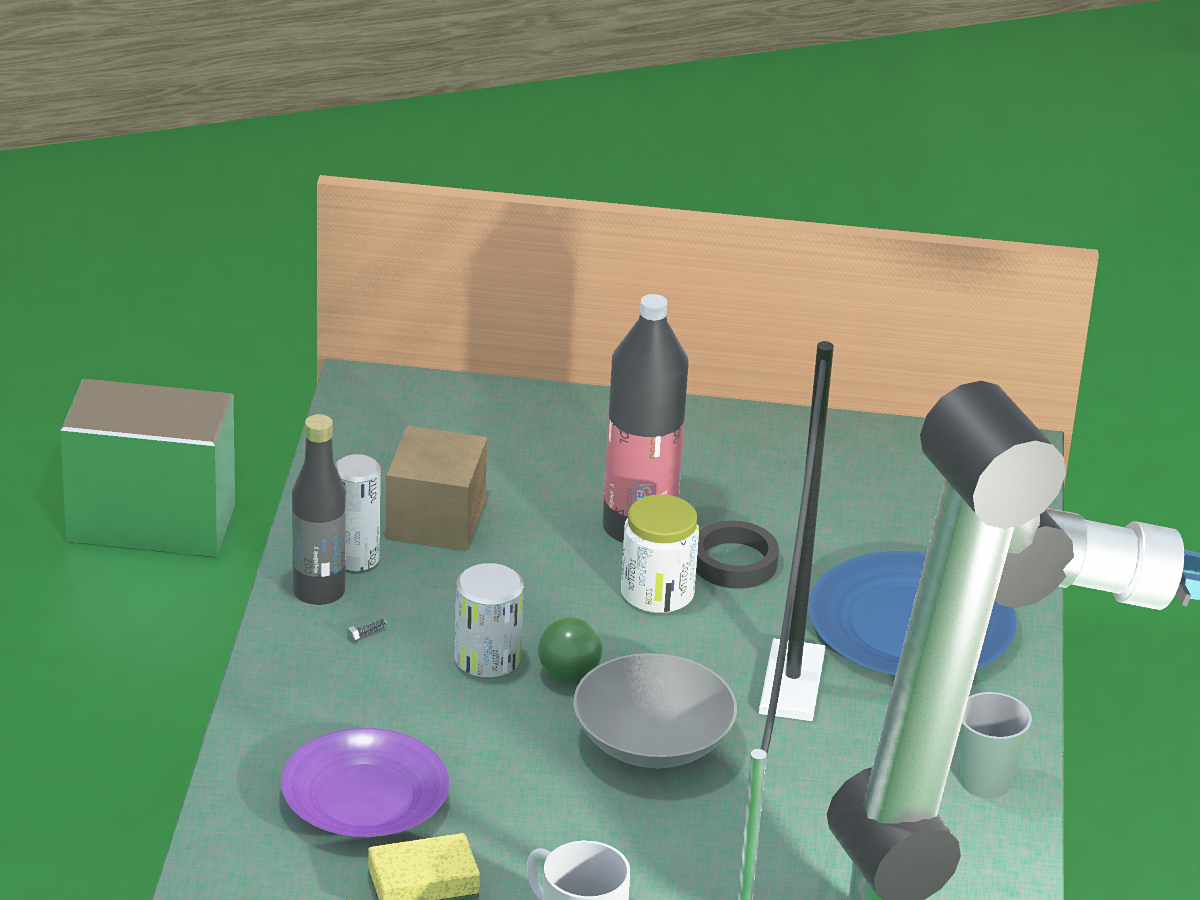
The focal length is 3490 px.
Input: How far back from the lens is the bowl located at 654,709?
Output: ~12.5 feet.
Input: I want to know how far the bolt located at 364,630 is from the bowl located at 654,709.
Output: ~1.1 feet.
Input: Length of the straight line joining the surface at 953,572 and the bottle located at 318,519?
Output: ~3.0 feet.
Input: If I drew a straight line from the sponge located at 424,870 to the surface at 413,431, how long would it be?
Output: ~2.3 feet.
